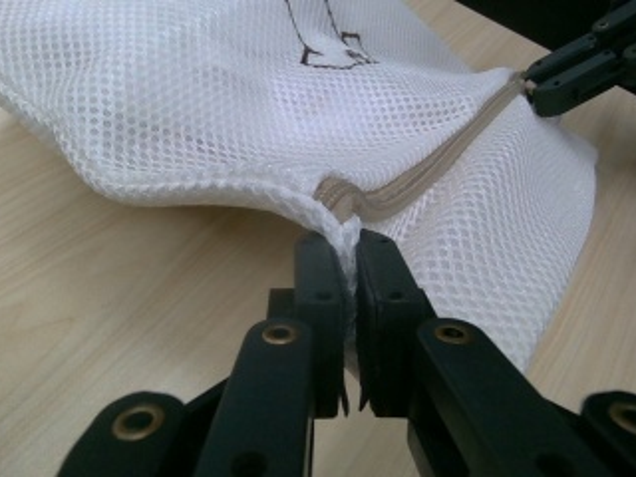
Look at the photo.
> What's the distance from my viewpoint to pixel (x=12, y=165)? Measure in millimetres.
about 218 millimetres
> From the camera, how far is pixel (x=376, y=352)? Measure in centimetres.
about 8.0 centimetres
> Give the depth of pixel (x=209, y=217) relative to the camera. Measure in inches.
about 8.8 inches
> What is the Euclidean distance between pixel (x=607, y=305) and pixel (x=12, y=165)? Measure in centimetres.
about 32.9 centimetres
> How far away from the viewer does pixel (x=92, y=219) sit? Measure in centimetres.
about 21.1 centimetres
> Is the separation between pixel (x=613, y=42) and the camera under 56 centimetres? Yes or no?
yes
